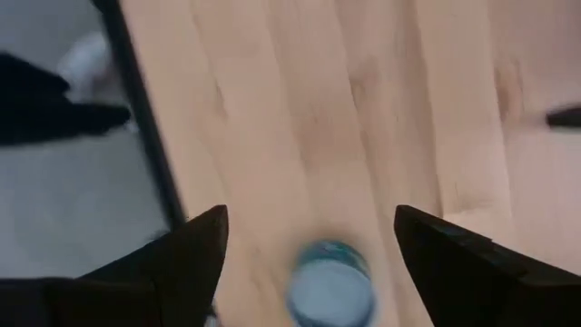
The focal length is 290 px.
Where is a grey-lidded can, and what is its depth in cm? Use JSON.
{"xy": [329, 292], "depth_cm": 19.3}
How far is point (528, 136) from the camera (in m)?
0.190
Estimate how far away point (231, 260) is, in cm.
23.2
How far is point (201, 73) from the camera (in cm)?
21.1
